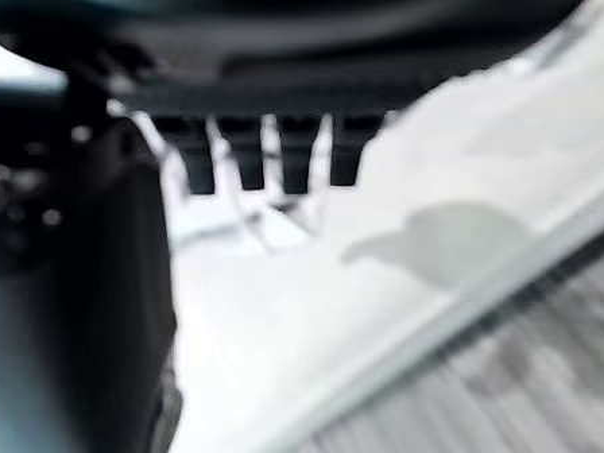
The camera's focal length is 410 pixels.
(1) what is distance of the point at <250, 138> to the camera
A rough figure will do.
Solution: 5 inches.
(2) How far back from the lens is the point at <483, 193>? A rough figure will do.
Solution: 13 inches.
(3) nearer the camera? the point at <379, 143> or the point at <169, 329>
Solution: The point at <169, 329>.
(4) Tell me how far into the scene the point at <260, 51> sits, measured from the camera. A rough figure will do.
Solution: 2 inches.
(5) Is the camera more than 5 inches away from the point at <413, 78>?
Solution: No.
